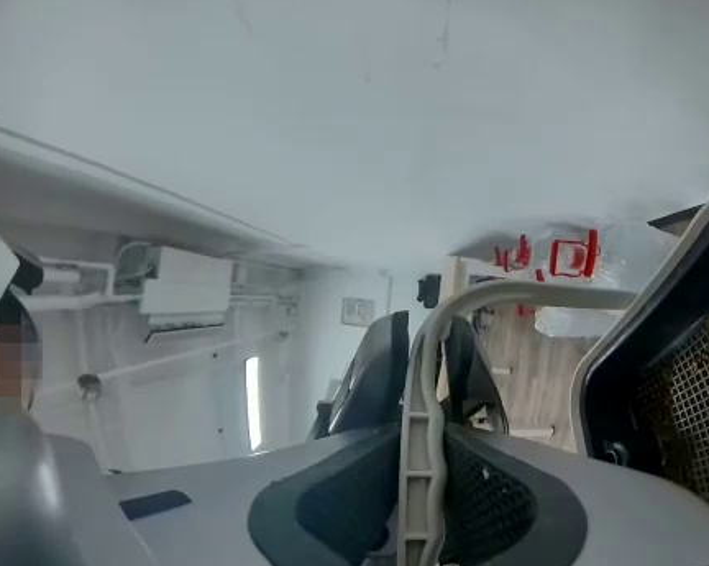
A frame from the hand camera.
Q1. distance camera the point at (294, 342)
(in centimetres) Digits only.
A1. 462.2

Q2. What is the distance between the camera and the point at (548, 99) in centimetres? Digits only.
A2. 27.6

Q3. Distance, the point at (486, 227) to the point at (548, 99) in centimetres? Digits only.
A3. 78.4

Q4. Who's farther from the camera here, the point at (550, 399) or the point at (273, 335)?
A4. point at (273, 335)

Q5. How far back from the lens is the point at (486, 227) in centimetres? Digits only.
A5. 100.2

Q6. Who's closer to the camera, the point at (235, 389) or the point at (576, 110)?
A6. point at (576, 110)

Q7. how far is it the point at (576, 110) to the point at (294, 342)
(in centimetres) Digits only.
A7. 480.9

